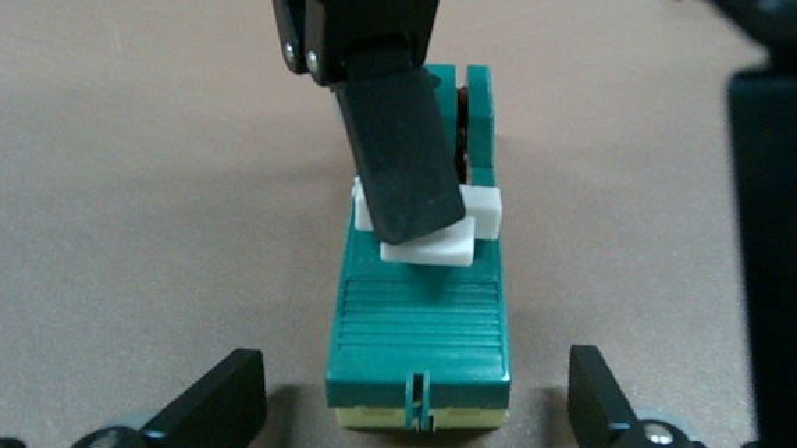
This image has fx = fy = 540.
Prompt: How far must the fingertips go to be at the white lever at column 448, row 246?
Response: Roughly 0.058 metres.

